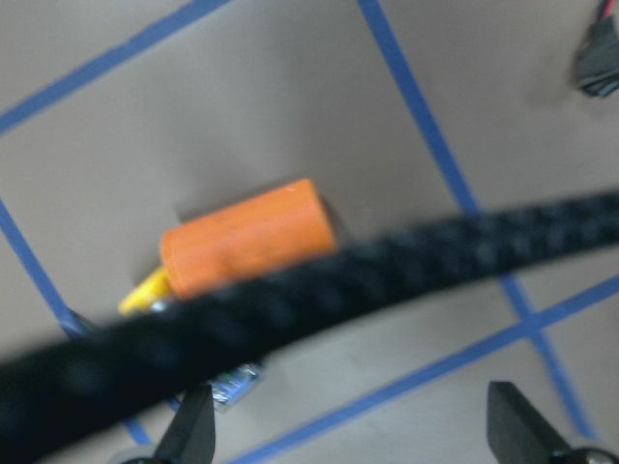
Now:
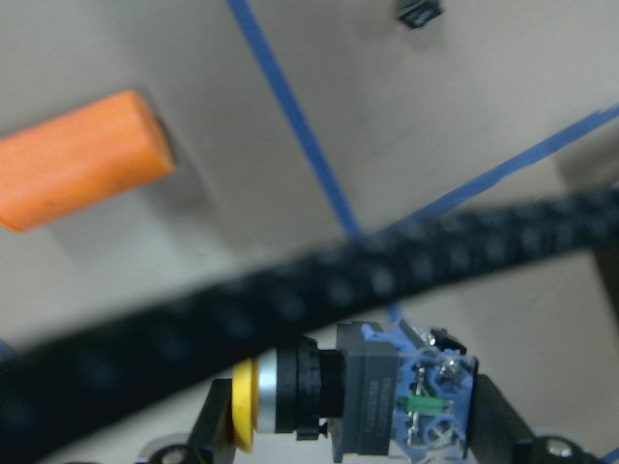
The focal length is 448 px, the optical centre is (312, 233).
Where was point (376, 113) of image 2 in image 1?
[545, 184]
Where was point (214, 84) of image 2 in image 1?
[376, 157]
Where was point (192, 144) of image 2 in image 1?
[352, 216]
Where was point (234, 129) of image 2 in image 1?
[394, 201]
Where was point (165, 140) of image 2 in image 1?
[326, 212]
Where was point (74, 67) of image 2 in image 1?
[246, 143]
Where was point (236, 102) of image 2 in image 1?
[397, 175]
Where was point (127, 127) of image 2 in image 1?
[305, 210]
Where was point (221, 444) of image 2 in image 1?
on the gripper
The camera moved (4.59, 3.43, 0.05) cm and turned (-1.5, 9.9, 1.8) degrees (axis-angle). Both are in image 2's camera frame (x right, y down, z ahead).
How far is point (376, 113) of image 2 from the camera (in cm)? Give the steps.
In image 1: (545, 184)
Lens distortion: small
Without the rotation = (545, 184) rotated by (1.5, -9.9, -1.8) degrees = (453, 170)
Parallax in x = 453 - 376 = 77 px
Pixels from centre = 453 - 312 = 141 px
Depth = (focal length * move right - pixels from centre * move ahead) / parallax = (448 * 4.59 - 141 * 0.05) / 77 = (2056.32 - 7.05) / 77 = 2049.27 / 77 = 26.6 cm
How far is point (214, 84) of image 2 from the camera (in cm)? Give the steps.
In image 1: (376, 157)
Lens distortion: small
Without the rotation = (376, 157) rotated by (1.5, -9.9, -1.8) degrees = (296, 145)
Parallax in x = 296 - 214 = 82 px
Pixels from centre = 296 - 312 = -16 px
Depth = (focal length * move right - pixels from centre * move ahead) / parallax = (448 * 4.59 - (-16) * 0.05) / 82 = (2056.32 - (-0.8)) / 82 = 2057.12 / 82 = 25.1 cm
